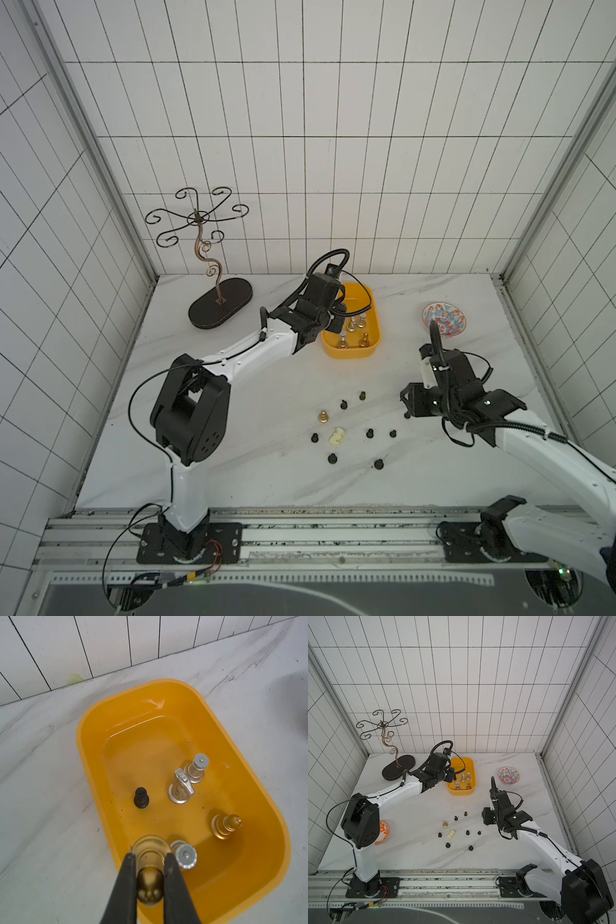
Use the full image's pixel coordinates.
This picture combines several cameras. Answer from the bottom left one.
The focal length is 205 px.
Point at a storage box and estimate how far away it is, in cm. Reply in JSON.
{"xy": [91, 740], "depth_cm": 26.2}
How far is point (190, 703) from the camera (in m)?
0.28
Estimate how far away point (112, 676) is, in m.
0.35
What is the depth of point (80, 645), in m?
0.33
